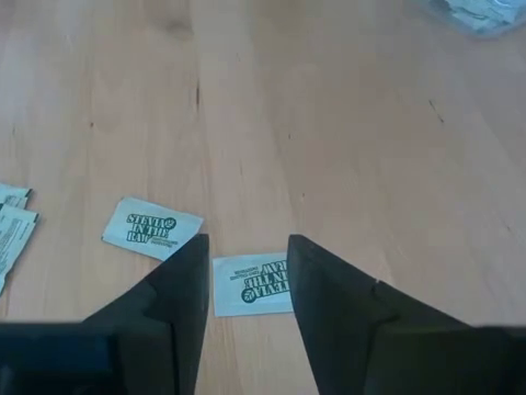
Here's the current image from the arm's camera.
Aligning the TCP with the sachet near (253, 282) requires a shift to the right.
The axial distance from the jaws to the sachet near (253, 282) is 0.084m.
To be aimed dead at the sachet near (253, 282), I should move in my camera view down.
